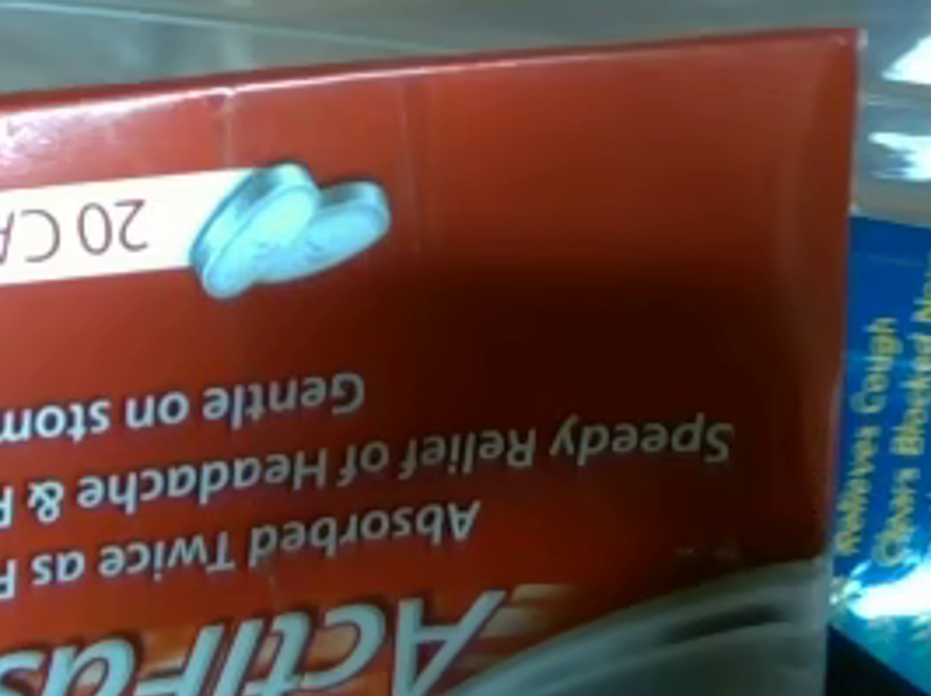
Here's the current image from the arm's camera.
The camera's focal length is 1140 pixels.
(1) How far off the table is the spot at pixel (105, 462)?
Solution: 12.7cm.
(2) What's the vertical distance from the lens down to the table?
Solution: 18.6cm.
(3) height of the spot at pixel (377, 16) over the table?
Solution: 0.0cm.
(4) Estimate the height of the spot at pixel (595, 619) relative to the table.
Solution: 11.4cm.
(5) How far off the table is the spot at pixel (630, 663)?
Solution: 11.3cm.
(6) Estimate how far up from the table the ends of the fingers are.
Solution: 9.1cm.
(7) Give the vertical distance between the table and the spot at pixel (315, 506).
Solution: 12.2cm.
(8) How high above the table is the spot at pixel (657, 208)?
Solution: 12.2cm.
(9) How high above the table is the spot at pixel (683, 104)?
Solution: 12.3cm.
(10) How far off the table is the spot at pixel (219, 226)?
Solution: 12.9cm.
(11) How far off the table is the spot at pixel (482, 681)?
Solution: 11.5cm.
